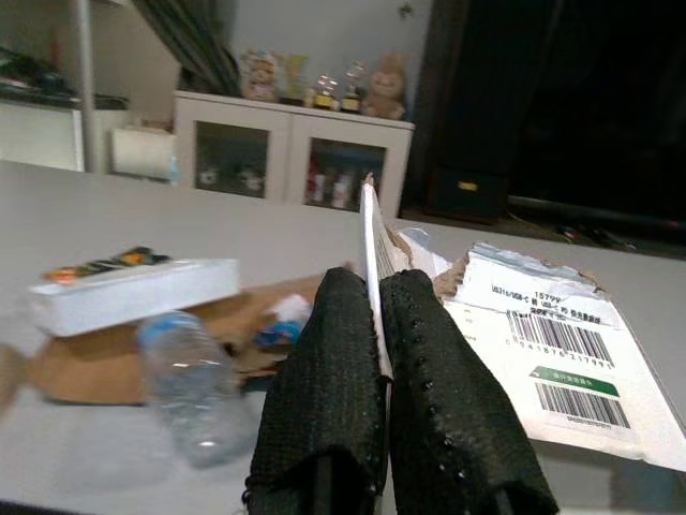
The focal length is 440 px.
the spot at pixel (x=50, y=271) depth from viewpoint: 432 mm
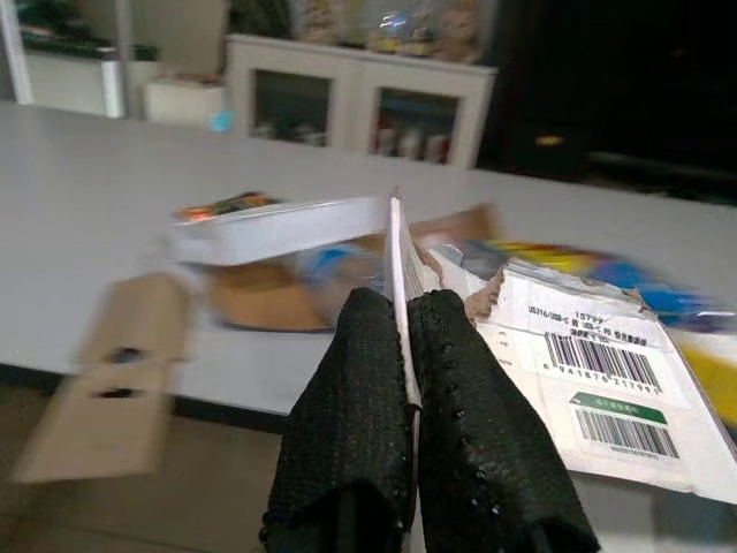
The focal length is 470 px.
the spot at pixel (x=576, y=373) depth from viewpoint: 132 mm
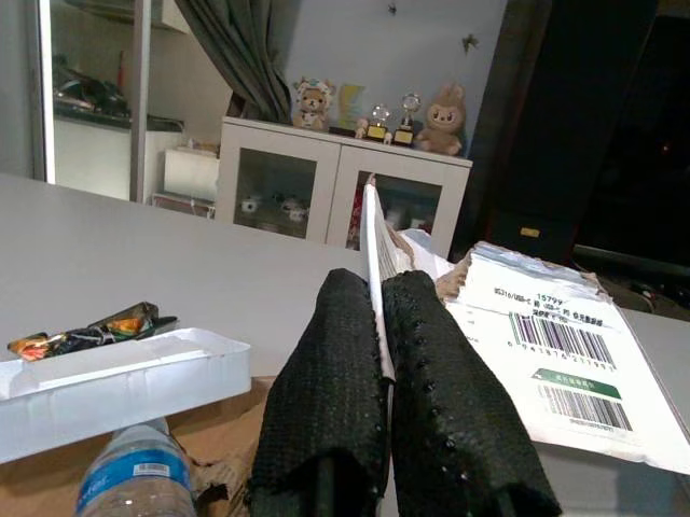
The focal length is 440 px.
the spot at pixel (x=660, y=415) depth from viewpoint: 133 mm
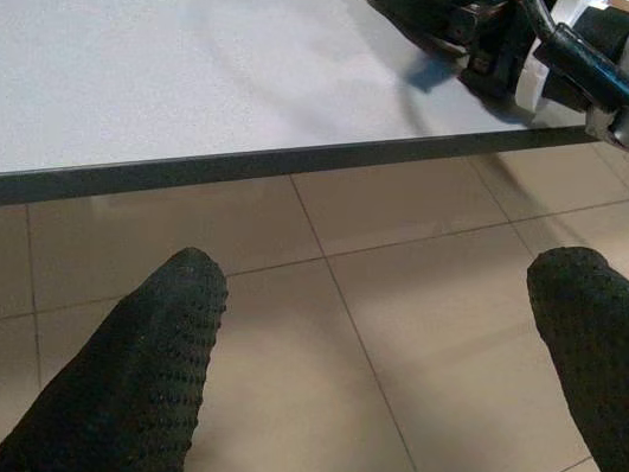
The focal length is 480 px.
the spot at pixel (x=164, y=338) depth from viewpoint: 72 mm
